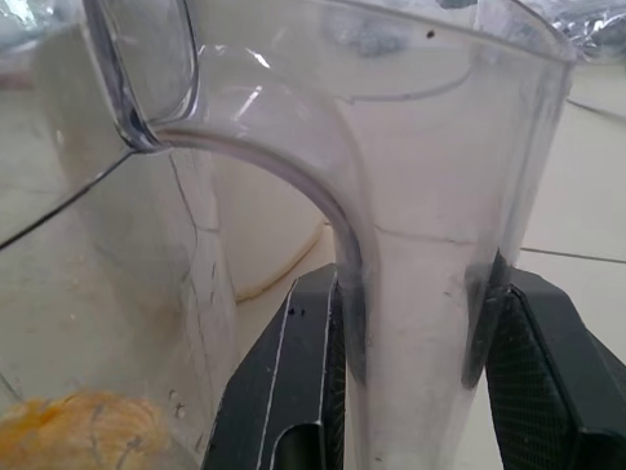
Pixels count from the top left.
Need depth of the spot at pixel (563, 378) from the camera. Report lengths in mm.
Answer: Approx. 62 mm.
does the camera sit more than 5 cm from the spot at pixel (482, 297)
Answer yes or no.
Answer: Yes.
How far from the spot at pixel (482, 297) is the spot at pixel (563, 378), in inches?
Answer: Approx. 0.7 in.
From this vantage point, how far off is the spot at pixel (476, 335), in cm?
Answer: Approx. 7.9 cm.
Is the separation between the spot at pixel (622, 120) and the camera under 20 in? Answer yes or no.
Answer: Yes.
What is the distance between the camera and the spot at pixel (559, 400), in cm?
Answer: Approx. 6.0 cm.
